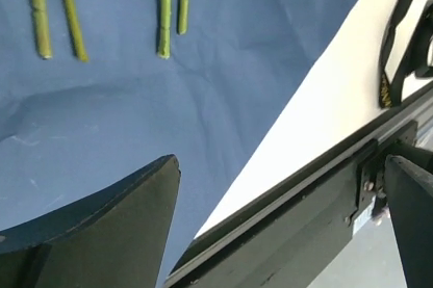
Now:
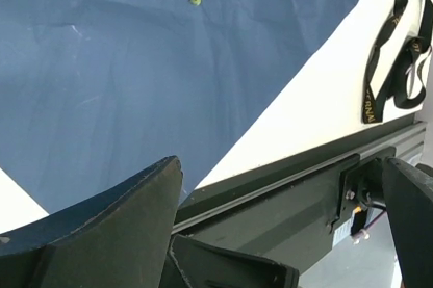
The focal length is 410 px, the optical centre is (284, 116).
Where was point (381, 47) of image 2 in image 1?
[397, 26]
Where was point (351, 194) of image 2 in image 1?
[369, 185]
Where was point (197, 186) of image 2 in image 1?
[195, 236]
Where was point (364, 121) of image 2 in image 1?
[381, 106]
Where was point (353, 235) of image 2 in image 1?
[374, 217]
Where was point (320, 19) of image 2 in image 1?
[321, 20]
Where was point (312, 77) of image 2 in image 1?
[317, 83]
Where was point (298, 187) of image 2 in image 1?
[310, 196]
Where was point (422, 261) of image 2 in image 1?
on the gripper
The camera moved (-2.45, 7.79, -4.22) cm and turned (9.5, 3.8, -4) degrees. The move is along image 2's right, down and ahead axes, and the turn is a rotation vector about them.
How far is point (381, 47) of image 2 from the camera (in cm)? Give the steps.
In image 1: (397, 26)
Lens distortion: small
With the camera's turn undone = (397, 26) rotated by (-9.5, -3.8, 4) degrees = (370, 103)
Parallax in y = 103 - 47 = 56 px
Pixels from centre = 103 - 116 = -13 px
Depth = (focal length · move down - pixels from centre · move ahead) / parallax = (410 · 7.79 - (-13) · (-4.22)) / 56 = (3193.9 - 54.86) / 56 = 3139.04 / 56 = 56.1 cm
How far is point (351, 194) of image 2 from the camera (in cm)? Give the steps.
In image 1: (369, 185)
Lens distortion: small
With the camera's turn undone = (369, 185) rotated by (-9.5, -3.8, 4) degrees = (336, 261)
Parallax in y = 261 - 194 = 67 px
Pixels from centre = 261 - 116 = 145 px
Depth = (focal length · move down - pixels from centre · move ahead) / parallax = (410 · 7.79 - 145 · (-4.22)) / 67 = (3193.9 - (-611.9)) / 67 = 3805.8 / 67 = 56.8 cm
